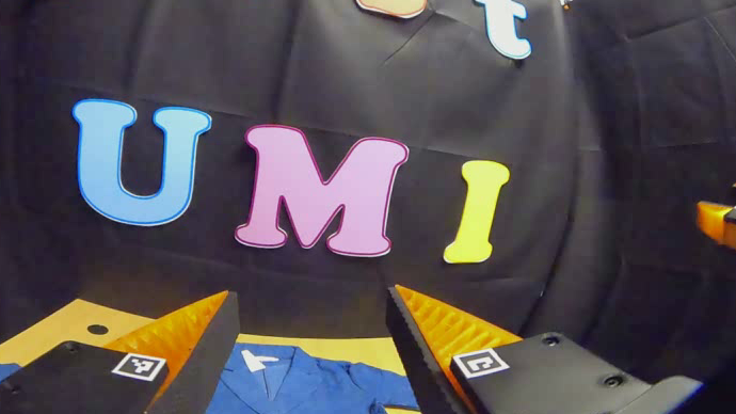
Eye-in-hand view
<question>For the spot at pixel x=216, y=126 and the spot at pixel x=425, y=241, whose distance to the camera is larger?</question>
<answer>the spot at pixel x=425, y=241</answer>
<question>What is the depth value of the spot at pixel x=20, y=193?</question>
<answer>541 millimeters</answer>
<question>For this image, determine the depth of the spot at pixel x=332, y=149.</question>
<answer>758 millimeters</answer>
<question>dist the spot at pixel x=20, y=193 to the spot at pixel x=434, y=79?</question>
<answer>1161 millimeters</answer>
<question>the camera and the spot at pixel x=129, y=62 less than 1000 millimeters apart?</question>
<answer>yes</answer>
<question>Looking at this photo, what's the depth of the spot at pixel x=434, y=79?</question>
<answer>816 millimeters</answer>
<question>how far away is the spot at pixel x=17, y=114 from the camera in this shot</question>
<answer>484 millimeters</answer>
